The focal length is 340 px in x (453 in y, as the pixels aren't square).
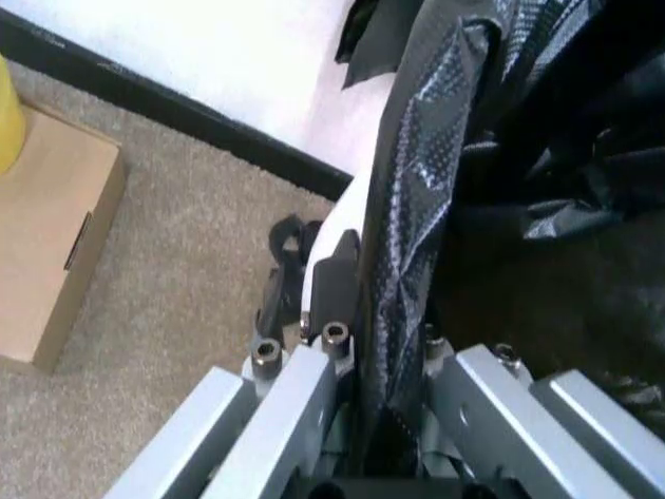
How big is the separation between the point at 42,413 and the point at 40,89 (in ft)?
0.96

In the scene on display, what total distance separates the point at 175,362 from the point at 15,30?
0.34 metres

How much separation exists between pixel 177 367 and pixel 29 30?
0.34 m

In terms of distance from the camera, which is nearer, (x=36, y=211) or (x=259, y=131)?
(x=36, y=211)

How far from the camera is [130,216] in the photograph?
411 millimetres

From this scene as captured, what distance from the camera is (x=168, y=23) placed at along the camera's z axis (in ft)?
1.22

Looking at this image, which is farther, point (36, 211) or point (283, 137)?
point (283, 137)

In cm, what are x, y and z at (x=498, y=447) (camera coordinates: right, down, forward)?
(3.4, 3.0, 6.9)

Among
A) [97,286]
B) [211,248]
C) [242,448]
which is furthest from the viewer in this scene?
[211,248]

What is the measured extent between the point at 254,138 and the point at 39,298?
0.906 feet

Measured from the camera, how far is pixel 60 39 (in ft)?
1.30

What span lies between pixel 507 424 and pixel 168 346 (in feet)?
1.29

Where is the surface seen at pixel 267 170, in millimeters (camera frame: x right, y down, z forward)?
(-97, -89, 513)

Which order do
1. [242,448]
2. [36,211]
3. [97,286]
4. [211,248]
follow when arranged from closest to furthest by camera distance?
[242,448] → [36,211] → [97,286] → [211,248]

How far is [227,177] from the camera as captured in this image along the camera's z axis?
1.589 ft

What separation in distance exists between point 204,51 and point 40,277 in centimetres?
24.0

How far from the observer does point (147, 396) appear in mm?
360

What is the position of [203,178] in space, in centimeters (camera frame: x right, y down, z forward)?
(-17.8, -7.3, 46.7)

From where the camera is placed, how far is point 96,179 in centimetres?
35.3

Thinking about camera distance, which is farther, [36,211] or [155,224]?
[155,224]

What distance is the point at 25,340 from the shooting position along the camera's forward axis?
0.936 ft

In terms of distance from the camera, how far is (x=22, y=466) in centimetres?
30.1

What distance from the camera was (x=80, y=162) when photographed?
1.152 feet
